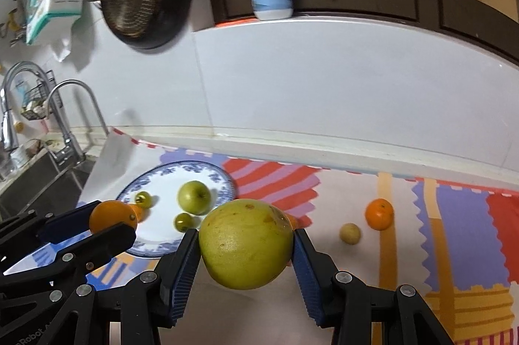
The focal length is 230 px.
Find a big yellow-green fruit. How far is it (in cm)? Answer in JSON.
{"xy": [247, 243], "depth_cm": 9.5}
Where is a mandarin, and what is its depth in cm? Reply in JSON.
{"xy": [378, 214], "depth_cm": 25.0}
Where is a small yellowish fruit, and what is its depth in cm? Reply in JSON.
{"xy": [349, 232], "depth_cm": 24.8}
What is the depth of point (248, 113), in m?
0.384
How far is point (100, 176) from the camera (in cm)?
42.4
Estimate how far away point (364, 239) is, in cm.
25.4
